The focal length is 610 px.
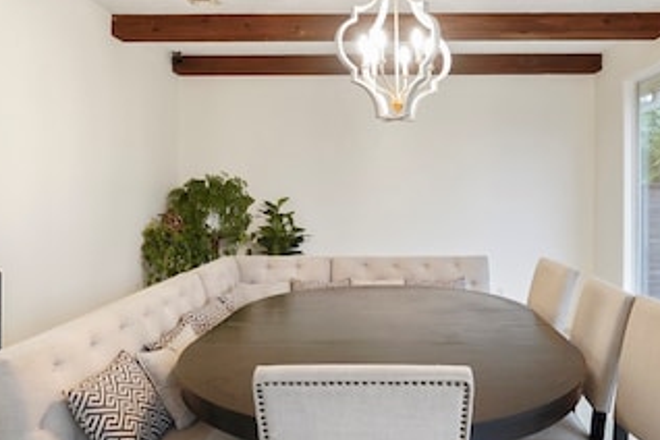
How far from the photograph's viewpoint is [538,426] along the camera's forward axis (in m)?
1.52

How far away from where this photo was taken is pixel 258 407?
131 cm

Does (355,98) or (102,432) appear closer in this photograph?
(102,432)

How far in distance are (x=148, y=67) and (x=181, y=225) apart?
135 centimetres

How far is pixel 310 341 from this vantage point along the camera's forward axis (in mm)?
2156

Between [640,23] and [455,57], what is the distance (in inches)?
61.9

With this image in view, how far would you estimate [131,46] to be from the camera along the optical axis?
4.72 m

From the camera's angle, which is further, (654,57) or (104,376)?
(654,57)

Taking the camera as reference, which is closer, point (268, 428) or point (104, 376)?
point (268, 428)

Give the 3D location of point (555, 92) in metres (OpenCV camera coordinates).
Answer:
(2.14, -1.22, 5.71)

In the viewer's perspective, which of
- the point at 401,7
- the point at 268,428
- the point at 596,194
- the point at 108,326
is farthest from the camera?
the point at 596,194

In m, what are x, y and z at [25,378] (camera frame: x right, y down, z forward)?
(-0.77, 0.40, 1.56)

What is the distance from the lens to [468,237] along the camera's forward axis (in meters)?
5.78

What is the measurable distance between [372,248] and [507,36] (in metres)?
2.37

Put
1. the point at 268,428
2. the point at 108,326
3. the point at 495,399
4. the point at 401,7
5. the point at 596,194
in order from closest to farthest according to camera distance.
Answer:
the point at 268,428 → the point at 495,399 → the point at 108,326 → the point at 401,7 → the point at 596,194

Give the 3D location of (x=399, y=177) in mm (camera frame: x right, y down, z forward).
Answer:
(665, -415, 5795)

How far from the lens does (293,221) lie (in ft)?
19.0

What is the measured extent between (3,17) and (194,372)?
7.64ft

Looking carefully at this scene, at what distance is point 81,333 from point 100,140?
8.55 ft

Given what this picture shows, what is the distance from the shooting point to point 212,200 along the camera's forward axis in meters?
5.34

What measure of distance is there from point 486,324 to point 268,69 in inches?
147

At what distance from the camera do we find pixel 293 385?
1.28m

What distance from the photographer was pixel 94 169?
161 inches
